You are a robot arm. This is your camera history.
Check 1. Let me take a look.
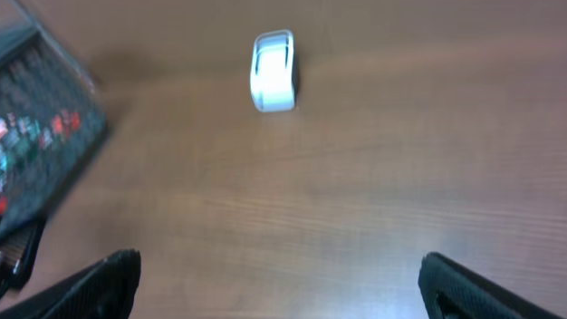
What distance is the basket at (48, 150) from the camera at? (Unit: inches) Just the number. 23.3
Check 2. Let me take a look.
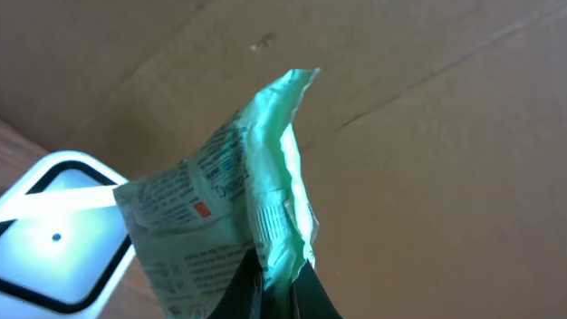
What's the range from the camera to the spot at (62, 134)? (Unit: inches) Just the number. 10.8
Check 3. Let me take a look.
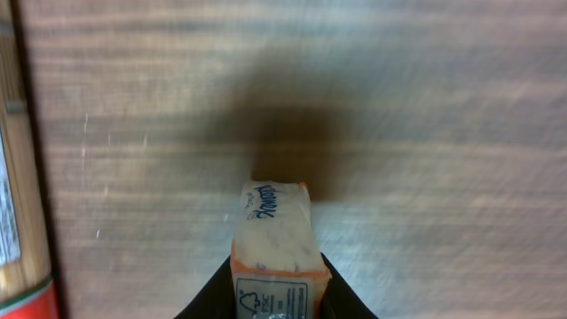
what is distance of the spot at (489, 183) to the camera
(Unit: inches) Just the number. 4.5
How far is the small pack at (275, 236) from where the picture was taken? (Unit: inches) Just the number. 3.2
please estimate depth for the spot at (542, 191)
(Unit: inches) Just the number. 4.5
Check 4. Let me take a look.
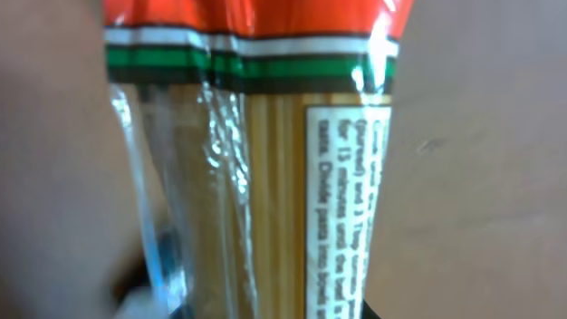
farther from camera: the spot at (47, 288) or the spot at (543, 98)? spot at (543, 98)
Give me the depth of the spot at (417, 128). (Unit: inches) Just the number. 10.1
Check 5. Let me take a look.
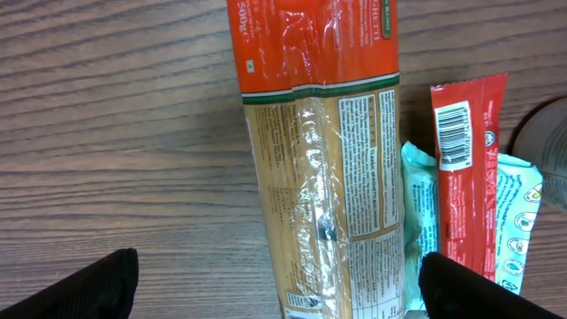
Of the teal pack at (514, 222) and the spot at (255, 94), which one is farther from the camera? teal pack at (514, 222)
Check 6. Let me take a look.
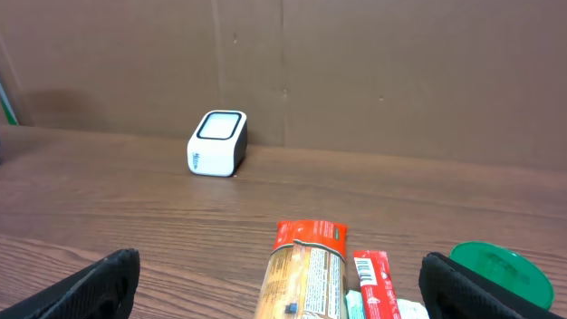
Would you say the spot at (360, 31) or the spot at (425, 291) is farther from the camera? spot at (360, 31)
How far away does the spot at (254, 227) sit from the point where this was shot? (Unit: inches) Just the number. 15.8
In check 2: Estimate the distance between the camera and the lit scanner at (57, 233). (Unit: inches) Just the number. 7.2
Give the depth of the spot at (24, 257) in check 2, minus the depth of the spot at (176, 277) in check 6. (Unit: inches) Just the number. -6.2
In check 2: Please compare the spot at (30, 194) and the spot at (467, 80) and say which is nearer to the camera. spot at (30, 194)
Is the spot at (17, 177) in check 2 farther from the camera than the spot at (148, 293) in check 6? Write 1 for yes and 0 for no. 0
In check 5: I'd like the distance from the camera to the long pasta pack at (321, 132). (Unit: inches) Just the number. 5.5
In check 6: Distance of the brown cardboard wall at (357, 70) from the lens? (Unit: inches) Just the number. 21.9
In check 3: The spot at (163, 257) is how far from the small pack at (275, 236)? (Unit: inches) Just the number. 3.0
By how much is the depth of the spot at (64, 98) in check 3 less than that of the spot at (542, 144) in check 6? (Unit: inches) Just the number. 16.1
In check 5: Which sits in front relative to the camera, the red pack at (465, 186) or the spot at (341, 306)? red pack at (465, 186)
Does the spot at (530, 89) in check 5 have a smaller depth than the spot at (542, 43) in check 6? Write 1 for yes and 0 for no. 1
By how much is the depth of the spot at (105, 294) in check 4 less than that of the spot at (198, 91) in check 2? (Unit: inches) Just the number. 1.6
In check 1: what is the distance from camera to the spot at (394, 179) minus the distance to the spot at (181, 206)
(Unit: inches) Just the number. -3.8
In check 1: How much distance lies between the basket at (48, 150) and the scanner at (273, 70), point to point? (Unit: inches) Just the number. 19.2
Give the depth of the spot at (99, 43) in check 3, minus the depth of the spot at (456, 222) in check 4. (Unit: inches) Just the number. -7.3
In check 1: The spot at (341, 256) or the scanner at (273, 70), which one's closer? spot at (341, 256)
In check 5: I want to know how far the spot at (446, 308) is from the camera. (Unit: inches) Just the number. 3.2
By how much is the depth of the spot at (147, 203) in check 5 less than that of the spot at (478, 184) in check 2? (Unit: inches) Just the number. 3.9
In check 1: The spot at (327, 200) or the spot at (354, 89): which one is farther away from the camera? spot at (354, 89)
